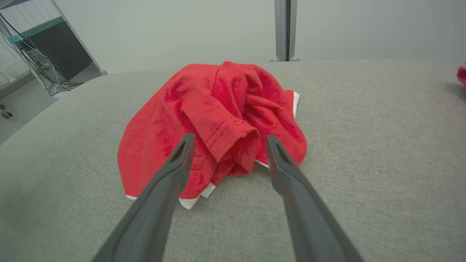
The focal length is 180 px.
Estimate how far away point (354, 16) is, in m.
0.502
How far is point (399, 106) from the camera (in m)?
0.221
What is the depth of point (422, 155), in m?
0.170
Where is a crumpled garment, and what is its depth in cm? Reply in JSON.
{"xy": [215, 108], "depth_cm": 14.4}
